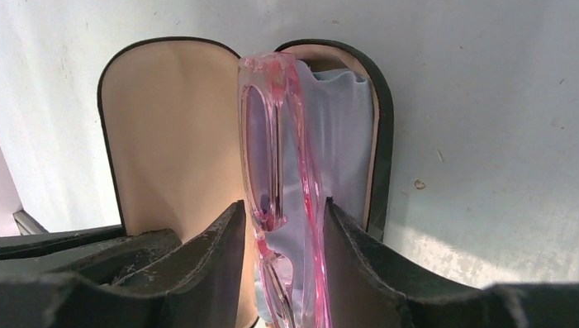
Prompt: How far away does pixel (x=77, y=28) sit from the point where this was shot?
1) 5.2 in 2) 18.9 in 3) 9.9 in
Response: 3

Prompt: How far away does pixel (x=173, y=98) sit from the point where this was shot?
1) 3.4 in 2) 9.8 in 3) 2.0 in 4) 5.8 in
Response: 4

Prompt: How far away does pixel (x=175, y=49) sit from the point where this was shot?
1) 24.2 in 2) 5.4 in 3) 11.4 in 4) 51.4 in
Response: 2

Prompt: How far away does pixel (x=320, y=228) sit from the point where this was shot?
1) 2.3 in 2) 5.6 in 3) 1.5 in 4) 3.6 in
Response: 2

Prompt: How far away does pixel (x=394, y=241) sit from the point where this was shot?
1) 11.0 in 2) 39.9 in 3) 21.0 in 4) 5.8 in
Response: 4

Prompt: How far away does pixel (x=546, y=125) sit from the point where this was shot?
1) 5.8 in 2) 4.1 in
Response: 2

